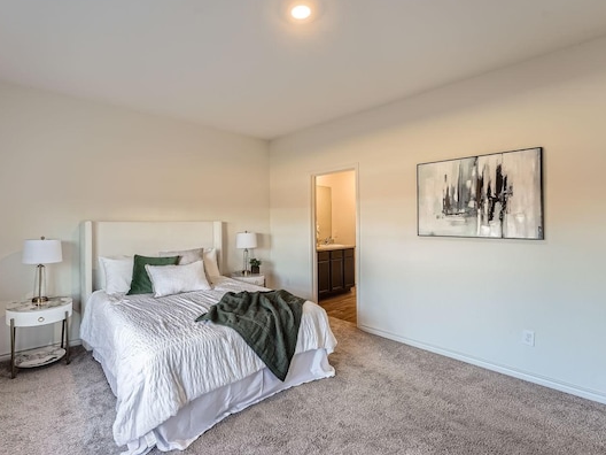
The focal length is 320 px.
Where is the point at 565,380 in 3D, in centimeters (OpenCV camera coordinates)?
(205, 120, 274)

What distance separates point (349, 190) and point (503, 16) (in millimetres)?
4520

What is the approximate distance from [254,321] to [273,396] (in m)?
0.61

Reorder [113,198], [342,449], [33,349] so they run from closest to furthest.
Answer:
1. [342,449]
2. [33,349]
3. [113,198]

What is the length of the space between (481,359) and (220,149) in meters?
3.99

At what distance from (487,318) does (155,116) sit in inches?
168

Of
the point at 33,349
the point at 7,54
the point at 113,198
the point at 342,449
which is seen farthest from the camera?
the point at 113,198

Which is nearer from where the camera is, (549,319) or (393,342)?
(549,319)

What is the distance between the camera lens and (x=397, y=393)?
262cm

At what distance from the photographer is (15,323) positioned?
8.39 ft

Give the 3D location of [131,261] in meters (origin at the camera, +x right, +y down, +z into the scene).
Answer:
(-1.85, 0.36, 3.33)

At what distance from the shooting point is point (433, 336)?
3.49 meters

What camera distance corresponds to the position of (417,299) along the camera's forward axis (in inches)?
142

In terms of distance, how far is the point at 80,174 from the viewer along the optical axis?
11.0ft

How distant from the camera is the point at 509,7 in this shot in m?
2.16

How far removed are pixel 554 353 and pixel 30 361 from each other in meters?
4.44

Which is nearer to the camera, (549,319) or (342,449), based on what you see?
(342,449)

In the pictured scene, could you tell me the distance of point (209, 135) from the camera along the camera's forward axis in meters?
4.50

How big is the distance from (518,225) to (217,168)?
3.61 metres

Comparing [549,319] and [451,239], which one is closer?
[549,319]

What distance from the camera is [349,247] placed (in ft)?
19.9

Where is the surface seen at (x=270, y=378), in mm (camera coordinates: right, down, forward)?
(-260, 1150, 2471)

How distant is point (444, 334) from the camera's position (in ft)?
11.2
